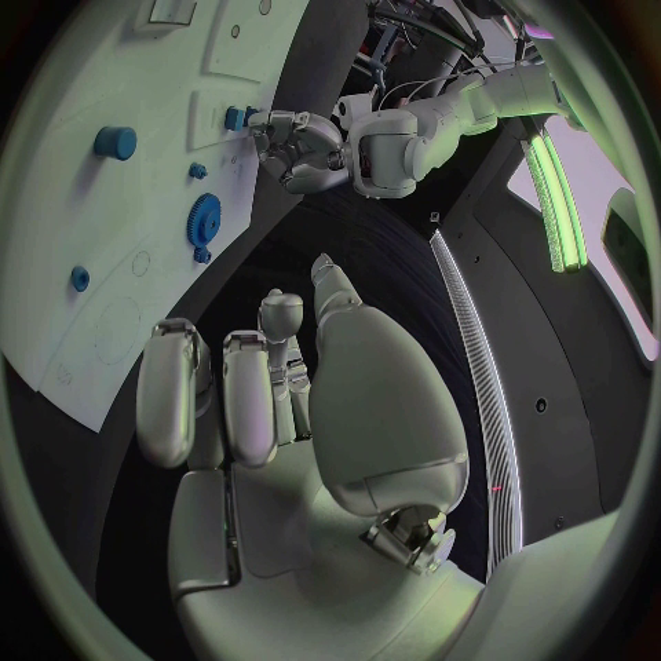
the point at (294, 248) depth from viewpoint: 89.1 cm
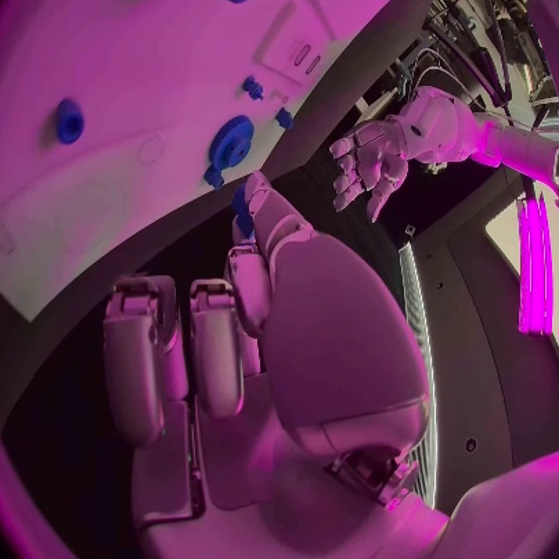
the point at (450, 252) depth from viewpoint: 174.7 cm
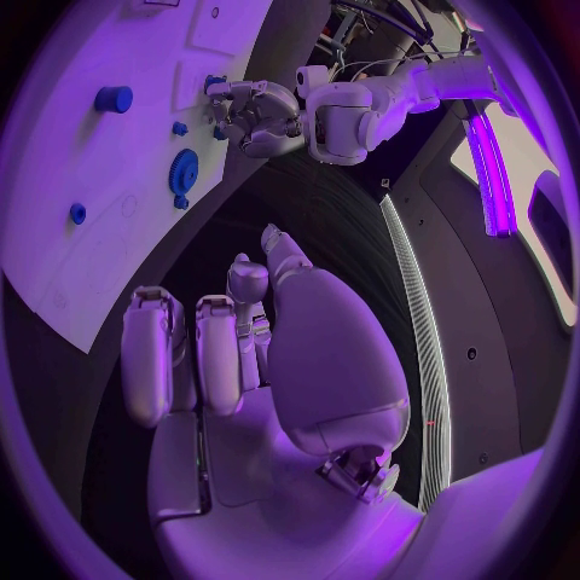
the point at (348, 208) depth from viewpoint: 156.5 cm
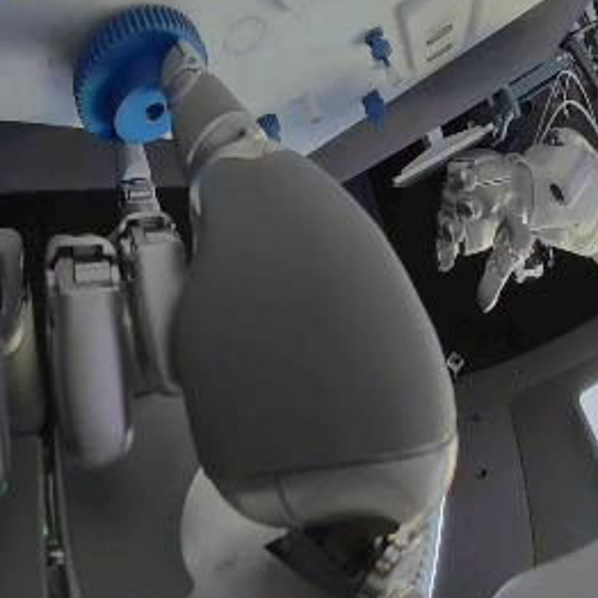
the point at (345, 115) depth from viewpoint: 30.1 cm
